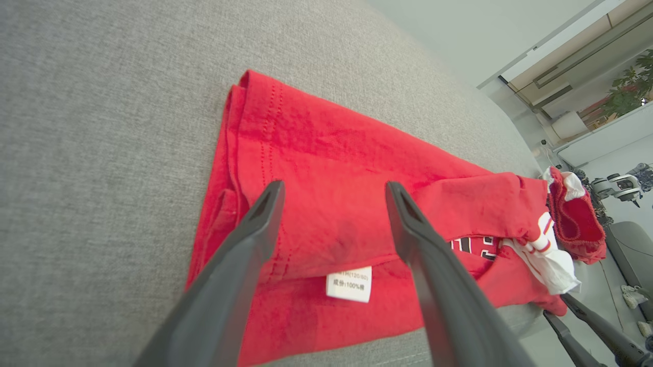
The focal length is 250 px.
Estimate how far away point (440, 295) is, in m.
0.06
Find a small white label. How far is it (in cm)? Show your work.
Position in the image: (349, 284)
Endpoints: (348, 270), (348, 299)
Apparent size = 299 - 270 = 29 px
Actual size ≈ 1.4 cm
Distance from the camera = focal length * actual size / apparent size = 250 * 1.4 / 29 = 12.1 cm
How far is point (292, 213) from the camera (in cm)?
11.9
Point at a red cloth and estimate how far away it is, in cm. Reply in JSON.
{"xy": [331, 204], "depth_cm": 13.1}
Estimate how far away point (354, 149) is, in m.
0.15
